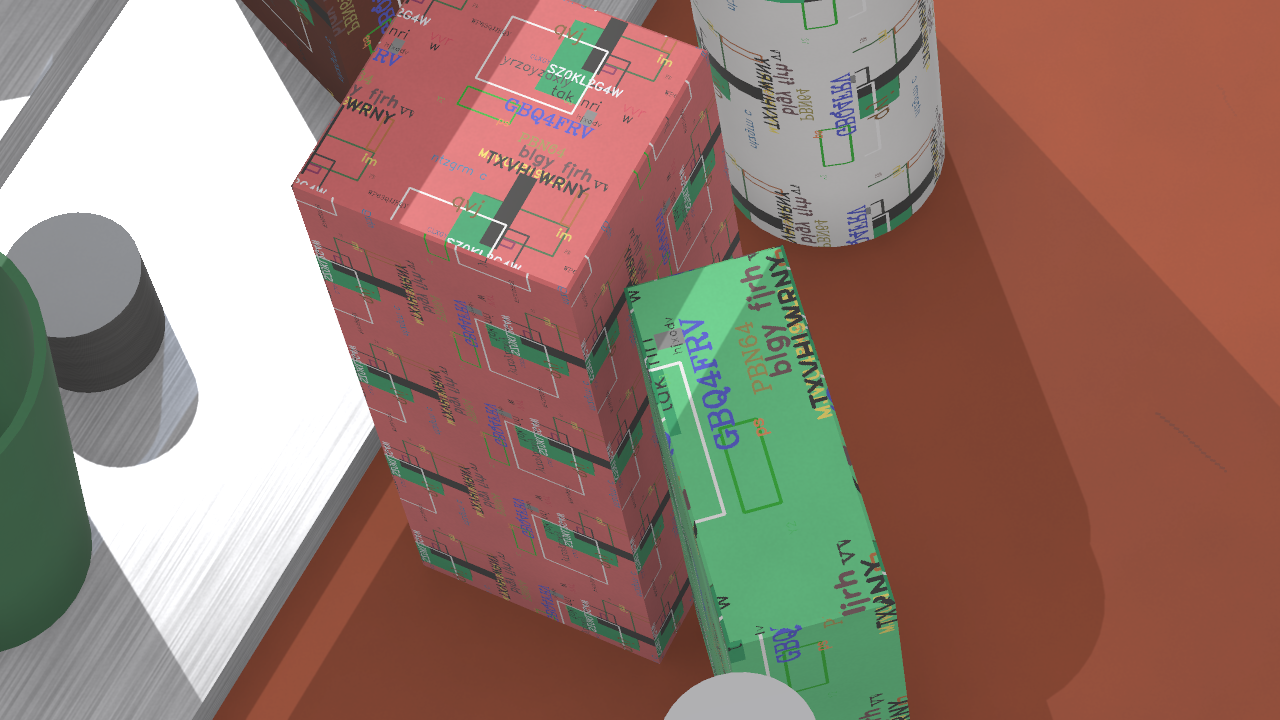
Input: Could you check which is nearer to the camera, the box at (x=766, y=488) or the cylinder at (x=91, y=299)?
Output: the box
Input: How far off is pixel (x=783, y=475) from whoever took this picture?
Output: 0.921 meters
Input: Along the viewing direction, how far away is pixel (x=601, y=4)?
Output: 1.187 meters
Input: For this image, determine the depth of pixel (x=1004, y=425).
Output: 1.121 meters
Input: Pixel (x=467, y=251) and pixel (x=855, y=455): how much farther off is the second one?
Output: 0.189 meters
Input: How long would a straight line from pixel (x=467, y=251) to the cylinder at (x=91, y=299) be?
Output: 0.217 meters
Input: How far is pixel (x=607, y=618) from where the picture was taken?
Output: 1.086 meters
